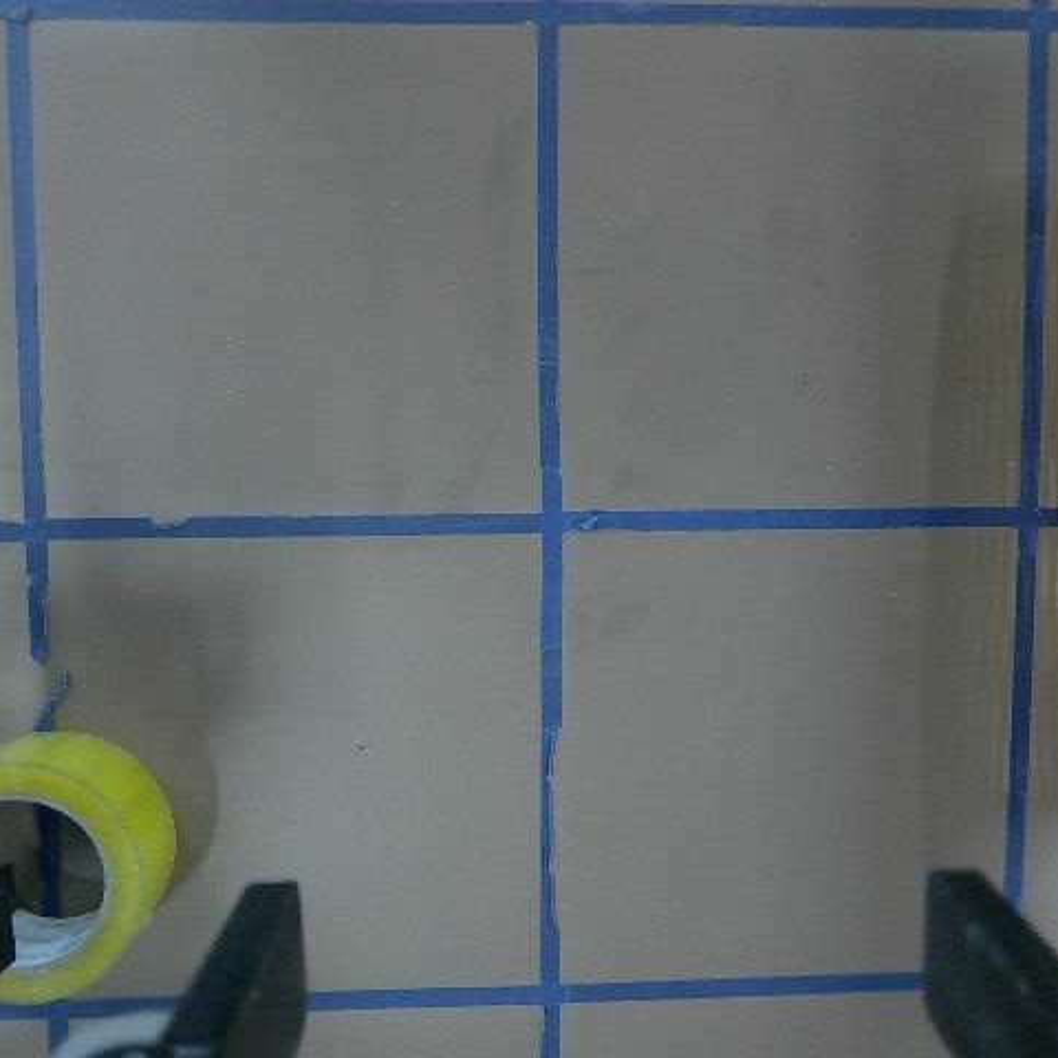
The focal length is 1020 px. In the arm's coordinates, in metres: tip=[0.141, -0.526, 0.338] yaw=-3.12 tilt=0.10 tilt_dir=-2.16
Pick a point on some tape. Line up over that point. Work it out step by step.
Tape: pixel (82, 776)
Where the gripper would land: (522, 638)
Gap right in the image ≈ -0.196 m
Gap up in the image ≈ -0.050 m
Image right, in the arm's axes = (cos(yaw), sin(yaw)) = (cos(-3.12), sin(-3.12)) = (-1.000, -0.022)
Image up, in the arm's axes = (-sin(yaw), cos(yaw)) = (0.022, -1.000)
Move = gap right × image right + gap up × image up = -0.196 × (-1.000, -0.022) + (-0.050) × (0.022, -1.000) = (0.195, 0.054) m
Target = tip + move = (0.141, -0.526) + (0.195, 0.054) = (0.336, -0.472) m
Length of the move = √(0.195² + 0.054²) = 0.202 m
Already lined up (within 0.02 m)? 0.202 ≥ 0.02, so no
